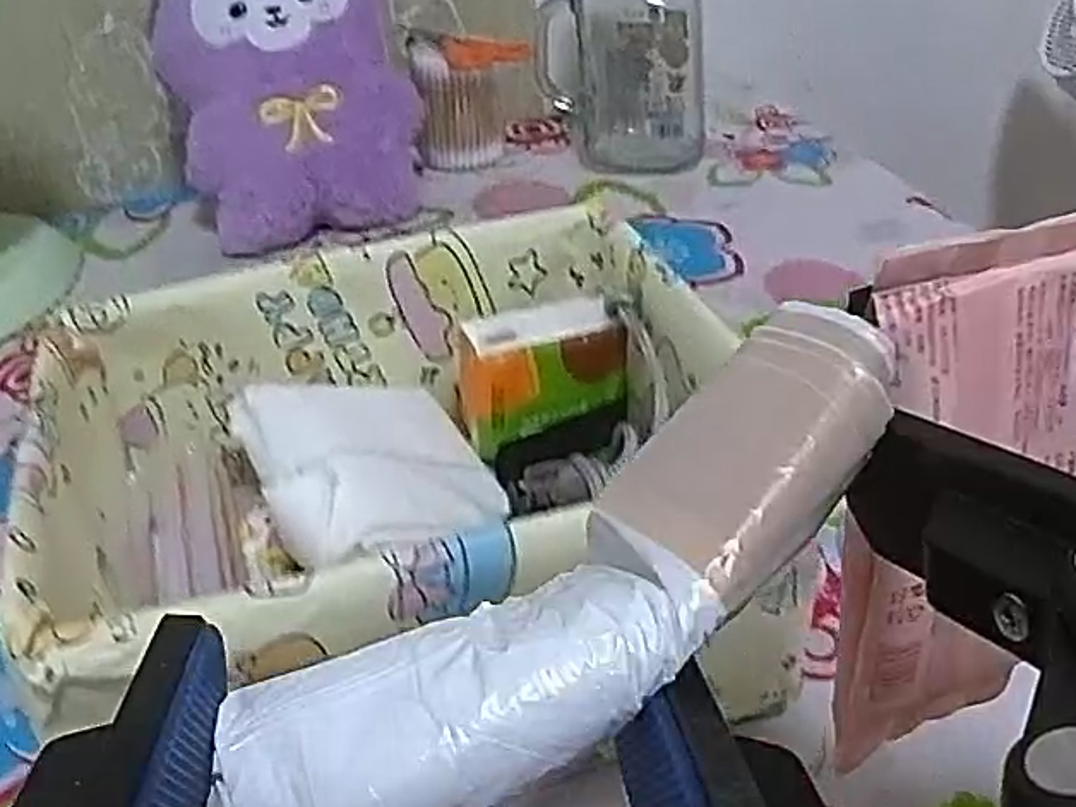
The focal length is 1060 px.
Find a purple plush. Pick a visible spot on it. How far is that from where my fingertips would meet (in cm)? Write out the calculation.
Where the fingertips would meet: pixel (409, 647), depth: about 13.1 cm
Purple plush: pixel (273, 36), depth: about 56.7 cm
Forward = object depth - fingertip depth = 56.7 - 13.1 = 43.6 cm
Right of the fingertips: about -7.7 cm
Down from the fingertips: about -22.2 cm
Total distance = sqrt(forward^2 + right^2 + down^2) = sqrt(43.6^2 + (-7.7)^2 + (-22.2)^2) = 49.5 cm
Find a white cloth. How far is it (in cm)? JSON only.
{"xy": [358, 470], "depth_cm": 28.9}
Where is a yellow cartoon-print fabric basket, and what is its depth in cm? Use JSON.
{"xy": [129, 369], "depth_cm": 34.4}
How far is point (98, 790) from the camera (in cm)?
8.6
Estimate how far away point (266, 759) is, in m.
0.106
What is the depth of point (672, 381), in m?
0.305
